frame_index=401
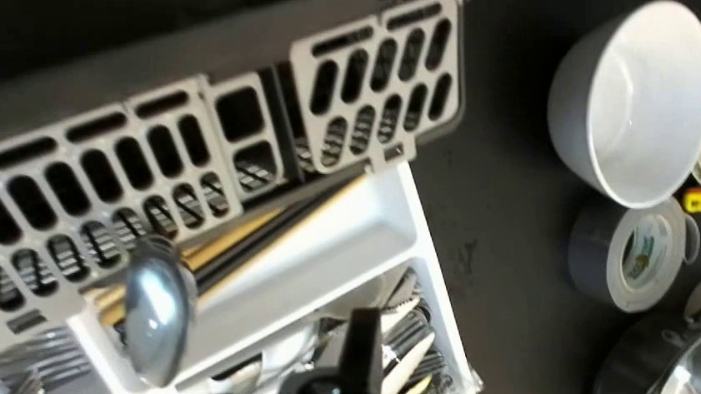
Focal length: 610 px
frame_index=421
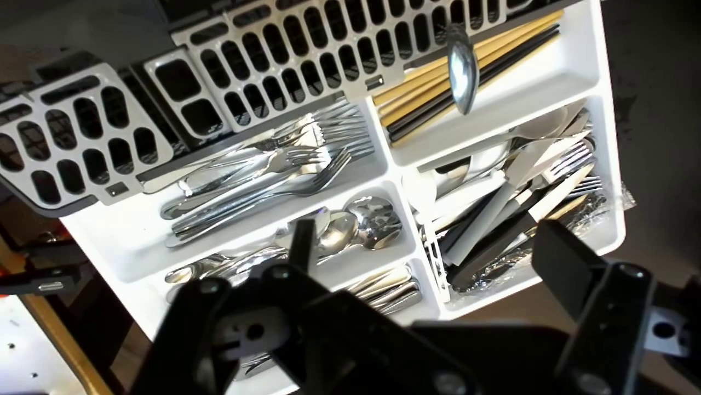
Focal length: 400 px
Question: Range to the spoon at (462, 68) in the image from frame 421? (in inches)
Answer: 8.8

